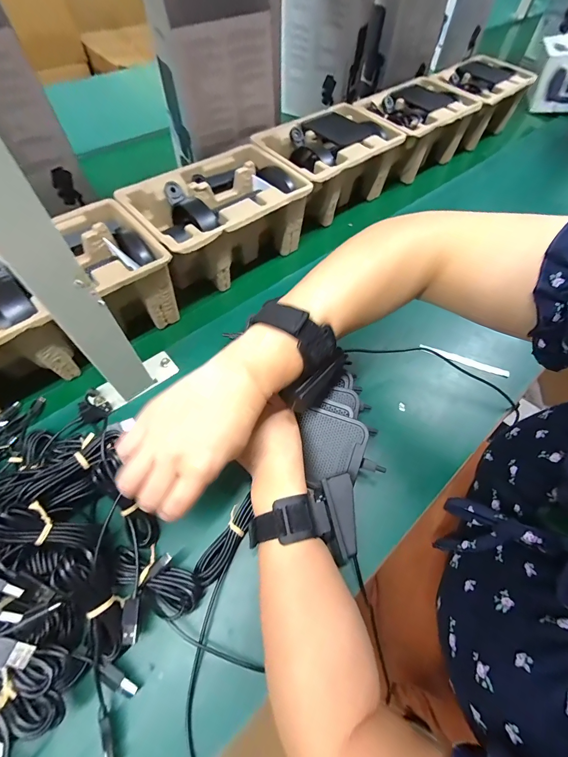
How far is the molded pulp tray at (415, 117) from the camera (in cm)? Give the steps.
Edge pixels: (358, 102), (481, 104)
Real size ≈ 25.3 cm
Size in the image = √((481 − 358)² + (104 − 102)²) = 123 px
Focal length ≈ 330 px
Depth = focal length × real size ÷ size in the image = 330 × 25.3 ÷ 123 = 67.9 cm
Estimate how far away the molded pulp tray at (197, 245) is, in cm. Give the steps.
Edge pixels: (158, 240), (312, 185)
Real size ≈ 24.1 cm
Size in the image = √((312 − 158)² + (240 − 185)²) = 164 px
Depth = focal length × real size ÷ size in the image = 330 × 24.1 ÷ 164 = 48.5 cm
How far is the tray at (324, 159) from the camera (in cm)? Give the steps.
Edge pixels: (306, 208), (405, 135)
Real size ≈ 21.9 cm
Size in the image = √((405 − 306)² + (208 − 135)²) = 123 px
Depth = focal length × real size ÷ size in the image = 330 × 21.9 ÷ 123 = 58.8 cm
